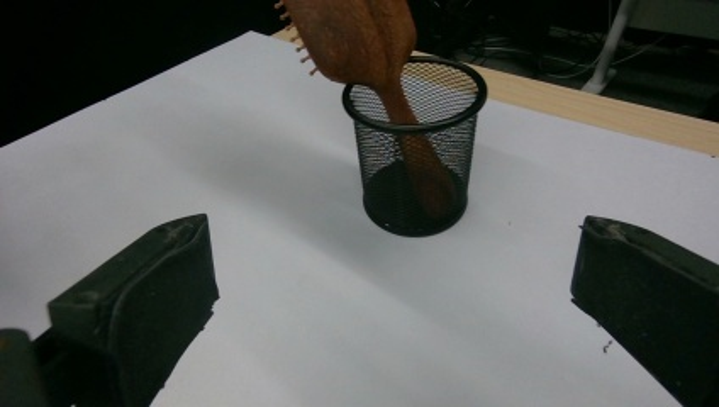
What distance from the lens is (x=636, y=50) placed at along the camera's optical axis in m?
1.579

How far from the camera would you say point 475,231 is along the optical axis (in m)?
0.271

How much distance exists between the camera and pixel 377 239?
27.5cm

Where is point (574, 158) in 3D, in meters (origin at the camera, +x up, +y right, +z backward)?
(0.038, 0.183, -0.312)

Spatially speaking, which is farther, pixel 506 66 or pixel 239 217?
pixel 506 66

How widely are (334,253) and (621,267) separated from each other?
0.210 m

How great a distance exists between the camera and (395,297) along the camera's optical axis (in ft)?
0.790

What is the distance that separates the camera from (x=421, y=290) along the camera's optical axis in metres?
0.242

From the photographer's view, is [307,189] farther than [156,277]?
Yes

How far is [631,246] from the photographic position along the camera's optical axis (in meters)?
0.072

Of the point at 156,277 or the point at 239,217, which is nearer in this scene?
the point at 156,277

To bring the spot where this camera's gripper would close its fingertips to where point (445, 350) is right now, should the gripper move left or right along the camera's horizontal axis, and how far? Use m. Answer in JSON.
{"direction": "right", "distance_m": 0.041}

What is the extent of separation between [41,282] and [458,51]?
1.862 metres

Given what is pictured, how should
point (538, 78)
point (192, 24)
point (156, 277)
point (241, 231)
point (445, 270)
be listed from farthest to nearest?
point (538, 78)
point (192, 24)
point (241, 231)
point (445, 270)
point (156, 277)

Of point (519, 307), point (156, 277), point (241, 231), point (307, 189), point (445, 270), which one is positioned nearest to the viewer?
point (156, 277)

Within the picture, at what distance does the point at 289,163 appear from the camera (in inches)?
13.73

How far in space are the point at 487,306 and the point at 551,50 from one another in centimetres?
187.1

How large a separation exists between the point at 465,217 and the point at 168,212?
0.819 ft

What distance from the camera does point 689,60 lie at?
1.556 m

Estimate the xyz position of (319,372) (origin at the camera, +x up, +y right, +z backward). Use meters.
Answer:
(-0.098, -0.023, -0.213)

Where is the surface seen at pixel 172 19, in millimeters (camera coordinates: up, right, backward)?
(384, -390, -765)

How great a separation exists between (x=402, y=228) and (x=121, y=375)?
0.740ft

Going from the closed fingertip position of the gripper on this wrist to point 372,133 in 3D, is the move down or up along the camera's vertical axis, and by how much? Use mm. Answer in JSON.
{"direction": "up", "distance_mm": 48}

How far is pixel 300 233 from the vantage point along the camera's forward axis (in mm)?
287

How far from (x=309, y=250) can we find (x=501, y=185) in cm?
16.2

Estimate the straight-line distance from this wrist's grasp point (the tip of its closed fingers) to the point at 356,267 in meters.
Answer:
0.154

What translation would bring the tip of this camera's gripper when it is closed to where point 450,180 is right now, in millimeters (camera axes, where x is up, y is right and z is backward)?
(21, 52, -132)
